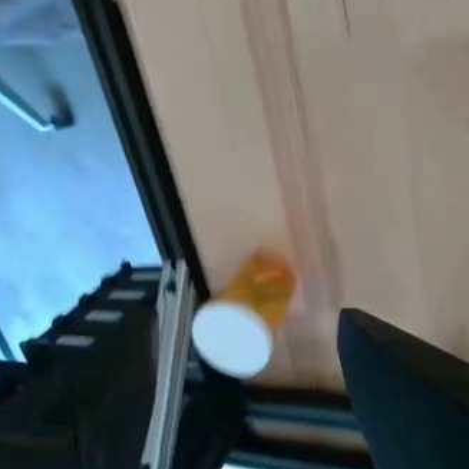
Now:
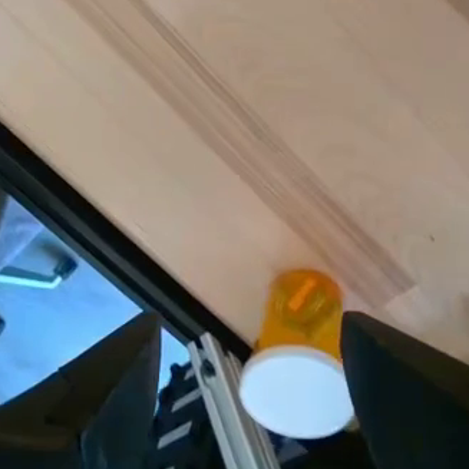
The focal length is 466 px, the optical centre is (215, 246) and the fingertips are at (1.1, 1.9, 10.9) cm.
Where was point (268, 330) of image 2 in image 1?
[232, 287]
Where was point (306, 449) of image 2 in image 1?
[203, 375]
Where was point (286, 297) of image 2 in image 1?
[255, 271]
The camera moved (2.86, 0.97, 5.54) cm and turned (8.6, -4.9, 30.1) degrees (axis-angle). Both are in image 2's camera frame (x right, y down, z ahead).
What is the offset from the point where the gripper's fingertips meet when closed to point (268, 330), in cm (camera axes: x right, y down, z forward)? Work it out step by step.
Same point in image 1: (232, 287)
Lens distortion: small
With the camera's turn undone = (232, 287) rotated by (-8.6, 4.9, -30.1) degrees = (308, 331)
Parallax in x = 308 - 268 = 40 px
Pixels from centre = 308 - 215 = 93 px
Depth = (focal length · move right - pixels from centre · move ahead) / parallax = (466 · 2.86 - 93 · 5.54) / 40 = (1332.76 - 515.22) / 40 = 817.54 / 40 = 20.4 cm
Right of the camera = (x - centre x) · depth / focal length = (268 - 215) · 20.4 / 466 = 2.3 cm
Down from the camera = (y - centre y) · depth / focal length = (330 - 246) · 20.4 / 466 = 3.7 cm
Offset = (right, down, depth) - fingertips = (2.3, 3.7, 20.4) - (1.1, 1.9, 10.9) = (1.2, 1.8, 9.5) cm
Between the fingers? no
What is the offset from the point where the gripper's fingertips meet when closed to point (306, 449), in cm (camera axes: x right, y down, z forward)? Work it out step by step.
Same point in image 1: (203, 375)
Lens distortion: small
With the camera's turn undone = (203, 375) rotated by (-8.6, 4.9, -30.1) degrees = (331, 429)
Parallax in x = 331 - 306 = 25 px
Pixels from centre = 331 - 215 = 116 px
Depth = (focal length · move right - pixels from centre · move ahead) / parallax = (466 · 2.86 - 116 · 5.54) / 25 = (1332.76 - 642.64) / 25 = 690.12 / 25 = 27.6 cm
Right of the camera = (x - centre x) · depth / focal length = (306 - 215) · 27.6 / 466 = 5.4 cm
Down from the camera = (y - centre y) · depth / focal length = (449 - 246) · 27.6 / 466 = 12.0 cm
Offset = (right, down, depth) - fingertips = (5.4, 12.0, 27.6) - (1.1, 1.9, 10.9) = (4.3, 10.1, 16.7) cm
Between the fingers? no
